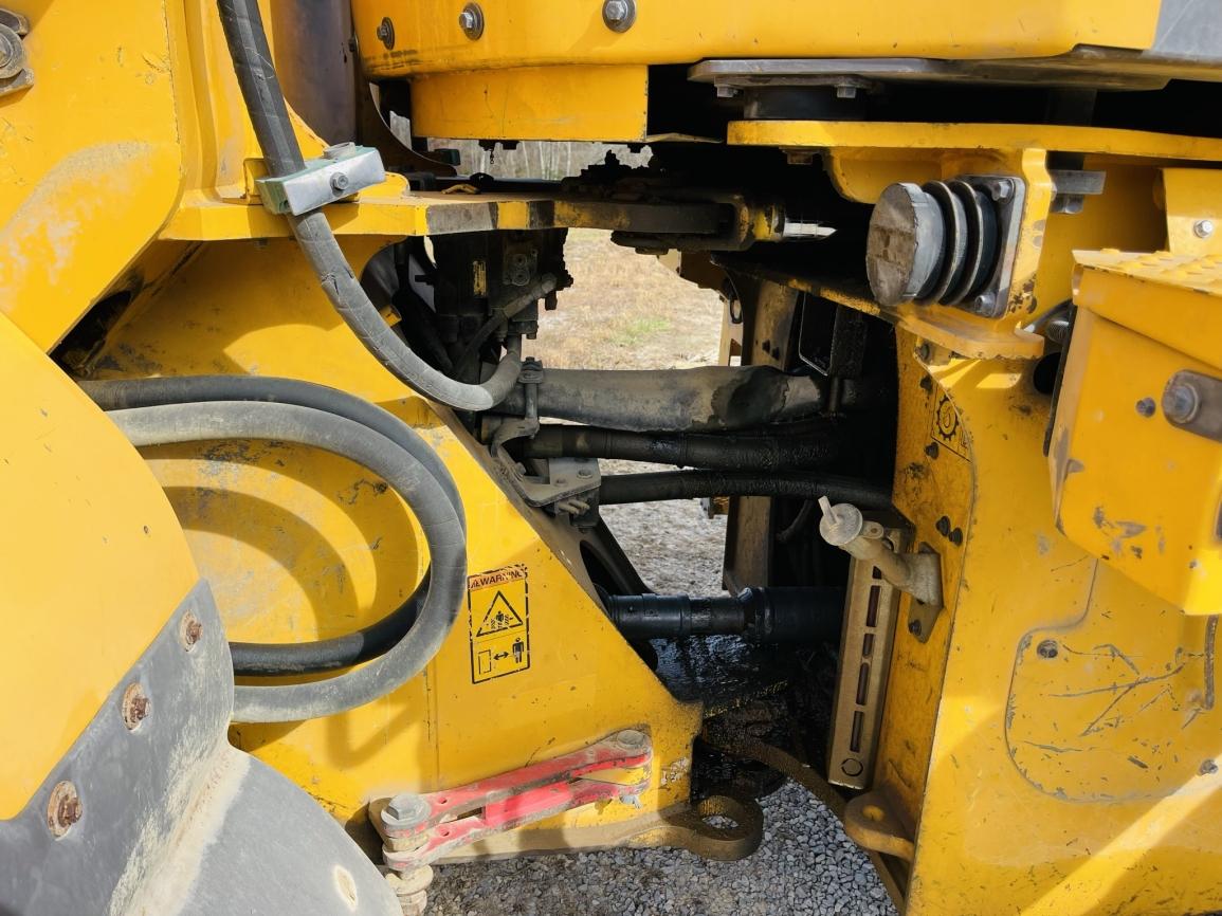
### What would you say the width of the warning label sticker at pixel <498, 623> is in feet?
Approximately 0.3 feet.

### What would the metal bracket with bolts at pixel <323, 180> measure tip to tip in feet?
Around 0.5 feet long.

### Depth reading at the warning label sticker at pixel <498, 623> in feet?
I'd say 6.4 feet.

